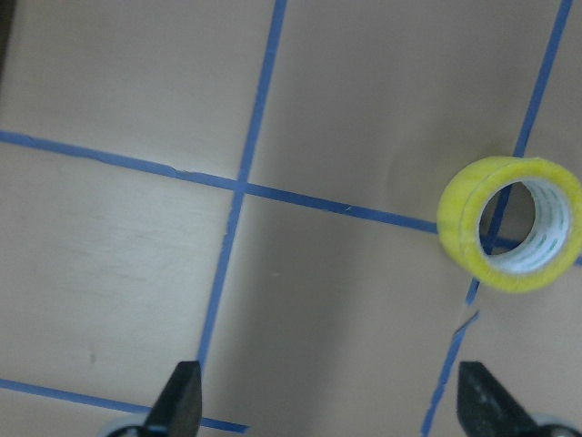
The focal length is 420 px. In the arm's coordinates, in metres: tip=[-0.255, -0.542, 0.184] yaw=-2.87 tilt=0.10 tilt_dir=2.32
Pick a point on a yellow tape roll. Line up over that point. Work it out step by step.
Yellow tape roll: at (528, 268)
Where the gripper would land: (297, 243)
Gap right in the image: about 0.190 m
Gap up in the image: about -0.022 m
Image right, in the arm's axes = (cos(yaw), sin(yaw)) = (cos(-2.87), sin(-2.87)) = (-0.963, -0.268)
Image up, in the arm's axes = (-sin(yaw), cos(yaw)) = (0.268, -0.963)
Move = gap right * image right + gap up * image up = 0.190 * (-0.963, -0.268) + (-0.022) * (0.268, -0.963) = (-0.189, -0.030) m
Target = tip + move = (-0.255, -0.542) + (-0.189, -0.030) = (-0.444, -0.572) m
Length of the move = sqrt((-0.189)^2 + (-0.030)^2) = 0.191 m
Lined up before moving (within 0.02 m)? 0.191 >= 0.02, so no
